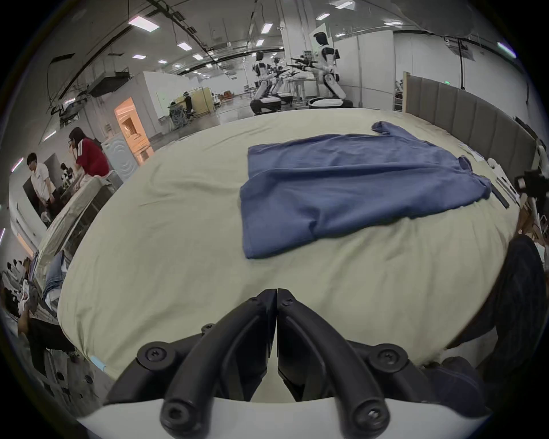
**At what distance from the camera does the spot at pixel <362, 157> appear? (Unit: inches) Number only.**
12.7

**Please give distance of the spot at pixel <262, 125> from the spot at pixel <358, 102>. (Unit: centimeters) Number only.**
352.4

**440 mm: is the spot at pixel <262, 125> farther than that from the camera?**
Yes.

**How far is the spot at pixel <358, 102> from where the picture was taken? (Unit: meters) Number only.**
2.655

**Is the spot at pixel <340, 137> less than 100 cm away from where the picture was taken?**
Yes.

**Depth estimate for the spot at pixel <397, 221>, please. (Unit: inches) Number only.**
7.6

